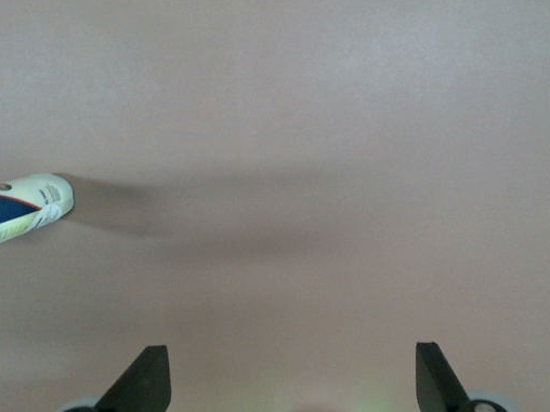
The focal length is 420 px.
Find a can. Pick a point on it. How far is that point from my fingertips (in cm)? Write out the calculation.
Where the fingertips would meet: at (293, 350), depth ≈ 16.4 cm
Can: at (11, 208), depth ≈ 52.6 cm
Ahead = object depth − fingertip depth = 52.6 − 16.4 = 36.2 cm
Right of the fingertips ≈ -38.2 cm
Down from the fingertips ≈ -4.8 cm
Total distance = √(ahead² + right² + down²) = √(36.2² + (-38.2)² + (-4.8)²) = 52.8 cm
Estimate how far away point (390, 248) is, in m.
0.648
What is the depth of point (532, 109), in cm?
59.3
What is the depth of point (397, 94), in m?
0.598
